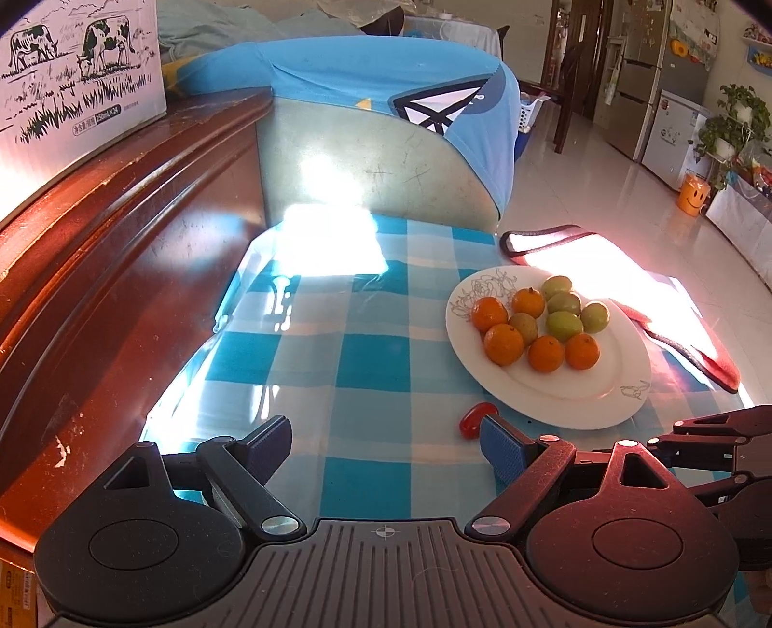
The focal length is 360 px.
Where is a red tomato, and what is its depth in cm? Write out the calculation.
Location: (470, 423)
Opposite edges: (463, 436), (491, 402)
Size in pixels = sqrt((491 - 463)^2 + (436 - 402)^2) = 44 px
Actual size ≈ 3.0 cm
Depth = focal length * actual size / size in pixels = 360 * 3.0 / 44 = 24.5 cm
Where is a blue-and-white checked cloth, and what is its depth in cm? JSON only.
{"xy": [331, 334], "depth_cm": 30.2}
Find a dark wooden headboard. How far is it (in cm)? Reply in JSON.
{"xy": [116, 269], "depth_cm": 16.8}
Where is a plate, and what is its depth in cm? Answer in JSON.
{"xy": [599, 397], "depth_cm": 25.4}
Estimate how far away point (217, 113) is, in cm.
22.7
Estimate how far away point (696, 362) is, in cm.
29.0
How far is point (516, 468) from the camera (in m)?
0.105
